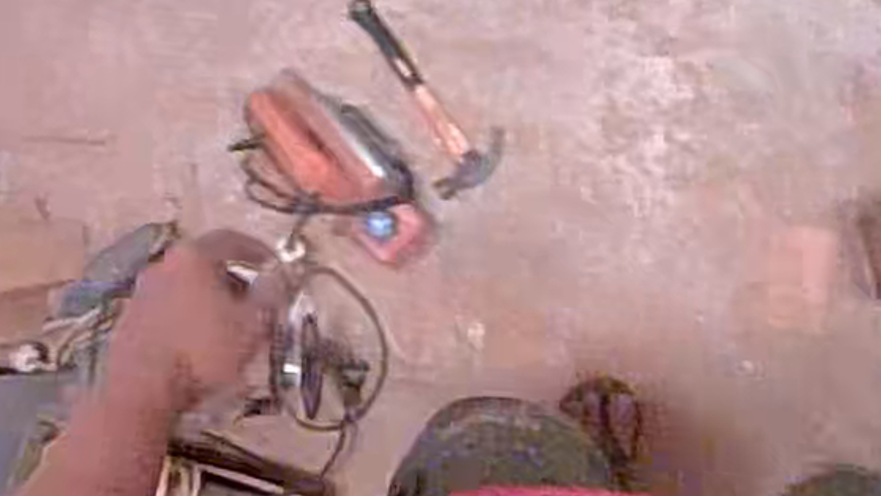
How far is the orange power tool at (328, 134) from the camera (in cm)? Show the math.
Opposite edges: (244, 103), (413, 197)
Real size across the view ≈ 22.8 cm
Size in pixels = √((413 - 244)² + (197 - 103)²) = 193 px
Focal length ≈ 1180 px
Depth = focal length × real size / size in pixels = 1180 × 22.8 / 193 = 139.4 cm
